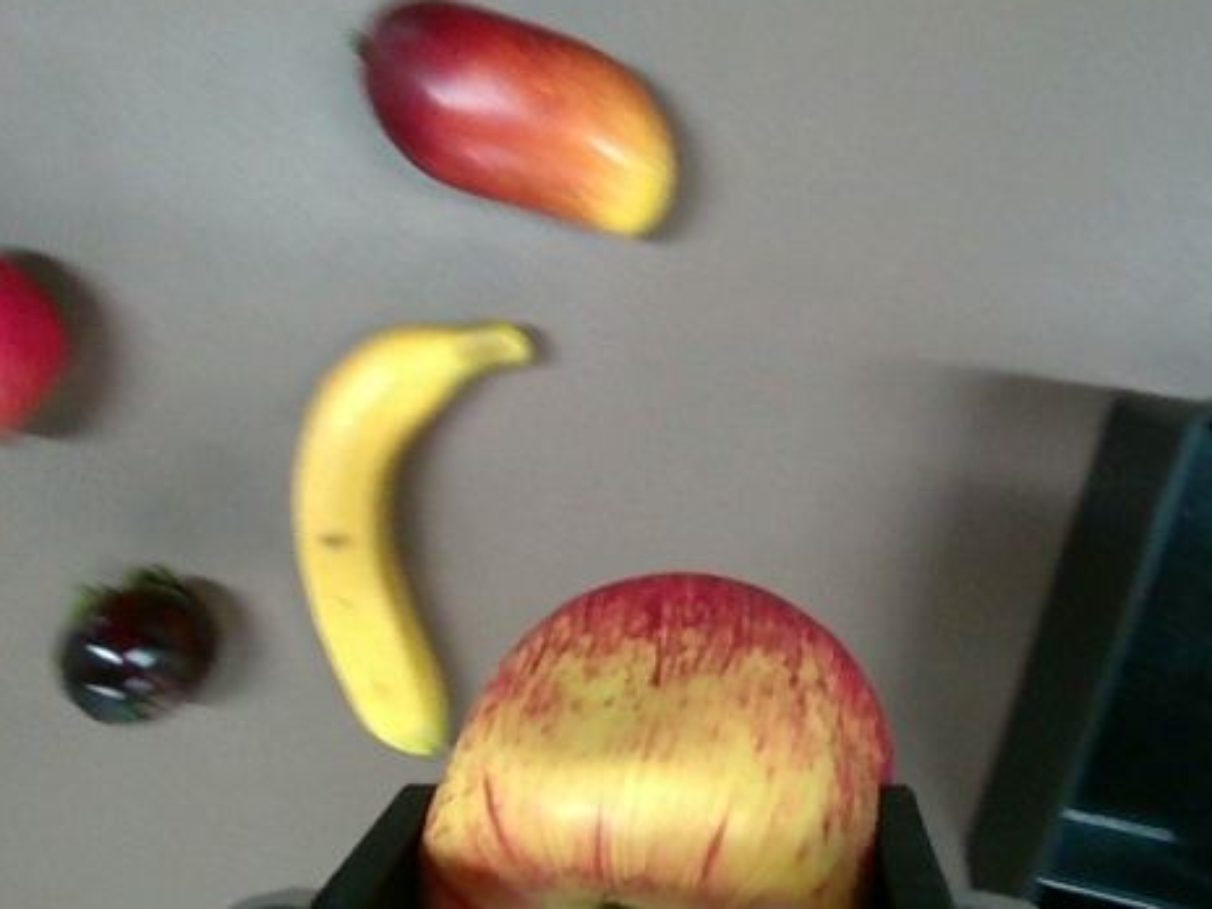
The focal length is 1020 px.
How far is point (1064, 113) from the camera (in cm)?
38.3
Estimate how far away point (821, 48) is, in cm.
38.4
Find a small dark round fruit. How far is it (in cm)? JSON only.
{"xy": [134, 646], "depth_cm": 41.2}
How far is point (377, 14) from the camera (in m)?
0.36
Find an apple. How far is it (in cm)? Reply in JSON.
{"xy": [656, 756], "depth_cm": 12.7}
